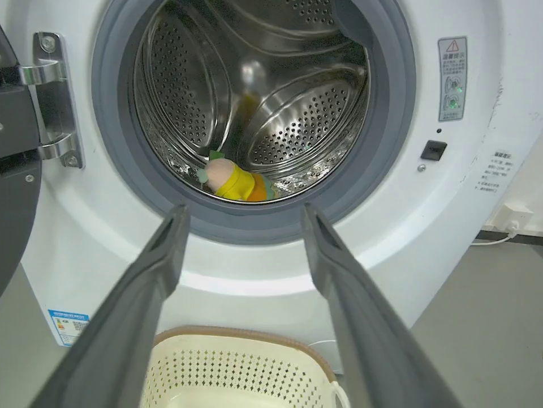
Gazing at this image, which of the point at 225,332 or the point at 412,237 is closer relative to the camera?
the point at 412,237

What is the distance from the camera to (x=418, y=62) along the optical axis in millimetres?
290

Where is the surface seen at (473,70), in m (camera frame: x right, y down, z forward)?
(0.204, -0.135, 0.290)

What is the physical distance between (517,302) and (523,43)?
89.7 cm

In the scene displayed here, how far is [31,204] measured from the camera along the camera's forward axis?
10.95 inches

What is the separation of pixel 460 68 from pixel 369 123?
0.328ft

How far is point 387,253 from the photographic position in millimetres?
386

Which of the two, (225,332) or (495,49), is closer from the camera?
(495,49)

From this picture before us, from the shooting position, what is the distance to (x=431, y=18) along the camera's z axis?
0.888ft

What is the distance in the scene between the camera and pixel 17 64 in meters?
0.239

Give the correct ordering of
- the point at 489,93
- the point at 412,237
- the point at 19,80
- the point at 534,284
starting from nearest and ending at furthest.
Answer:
the point at 19,80
the point at 489,93
the point at 412,237
the point at 534,284

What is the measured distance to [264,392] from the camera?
1.618 feet

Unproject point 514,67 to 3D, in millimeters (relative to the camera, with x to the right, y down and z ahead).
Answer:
(234, -131, 275)

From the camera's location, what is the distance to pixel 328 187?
1.295ft

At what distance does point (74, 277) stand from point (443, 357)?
2.612 ft

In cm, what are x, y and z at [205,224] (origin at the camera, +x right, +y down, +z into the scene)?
(-9.2, 2.8, 37.7)

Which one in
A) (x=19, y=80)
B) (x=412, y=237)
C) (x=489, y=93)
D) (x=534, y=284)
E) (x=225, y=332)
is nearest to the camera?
(x=19, y=80)

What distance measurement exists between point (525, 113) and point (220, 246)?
385 millimetres

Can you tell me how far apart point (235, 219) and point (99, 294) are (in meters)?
0.250

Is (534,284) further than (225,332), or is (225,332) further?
(534,284)

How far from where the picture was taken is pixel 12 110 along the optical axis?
0.238 metres

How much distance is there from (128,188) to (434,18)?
1.254 feet

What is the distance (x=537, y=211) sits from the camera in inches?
41.27
